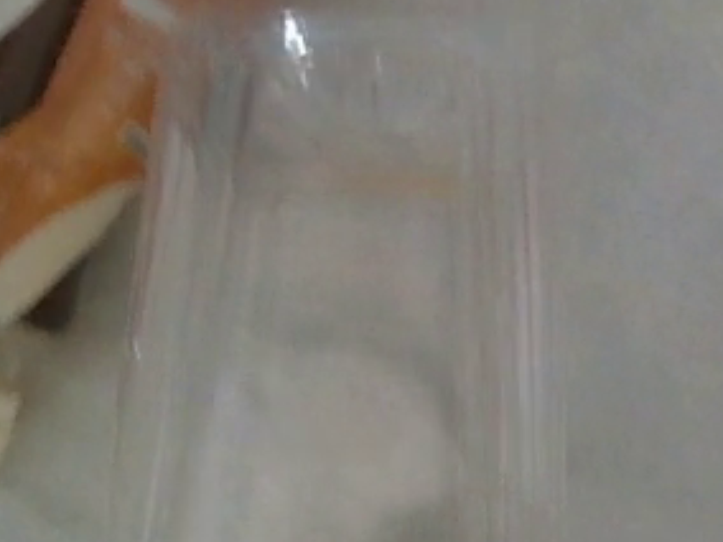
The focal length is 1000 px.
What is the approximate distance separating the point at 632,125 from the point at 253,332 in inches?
3.21

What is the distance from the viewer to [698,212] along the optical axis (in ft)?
0.602

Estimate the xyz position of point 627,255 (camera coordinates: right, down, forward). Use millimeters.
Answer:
(49, -3, 182)

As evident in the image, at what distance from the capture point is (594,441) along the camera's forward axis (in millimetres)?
172

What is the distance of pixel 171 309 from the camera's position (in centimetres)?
18.3

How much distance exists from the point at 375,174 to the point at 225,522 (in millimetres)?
69

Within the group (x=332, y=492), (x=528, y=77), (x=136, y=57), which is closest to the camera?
(x=136, y=57)

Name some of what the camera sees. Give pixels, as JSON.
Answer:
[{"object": "clear crushed bottle", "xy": [329, 464]}]

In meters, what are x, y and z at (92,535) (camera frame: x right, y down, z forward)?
(-0.045, 0.045, 0.172)

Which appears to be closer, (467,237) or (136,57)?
(136,57)

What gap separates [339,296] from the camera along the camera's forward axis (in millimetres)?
182

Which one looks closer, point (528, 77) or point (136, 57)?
point (136, 57)

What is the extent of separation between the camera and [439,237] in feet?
0.605

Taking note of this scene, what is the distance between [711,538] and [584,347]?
0.039m

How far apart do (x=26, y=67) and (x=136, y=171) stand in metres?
0.025

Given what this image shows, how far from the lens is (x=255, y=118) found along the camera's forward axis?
19.3cm

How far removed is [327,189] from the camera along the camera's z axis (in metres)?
0.188

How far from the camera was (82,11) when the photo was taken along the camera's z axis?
0.482 ft
